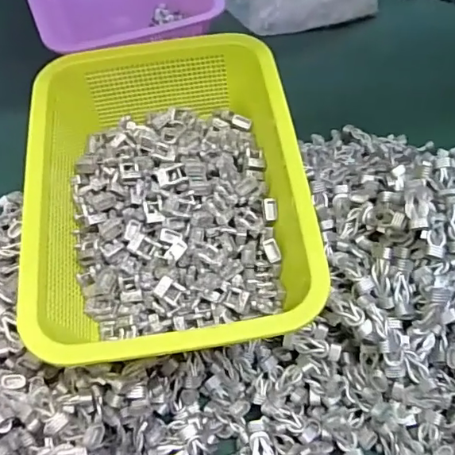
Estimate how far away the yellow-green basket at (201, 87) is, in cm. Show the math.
Opposite edges: (172, 39), (172, 353)
True span ~ 24.0 cm
Span in the image = 353 - 39 = 314 px
Focal length ~ 510 px
Distance from the camera = focal length * true span / span in the image = 510 * 24.0 / 314 = 39.0 cm
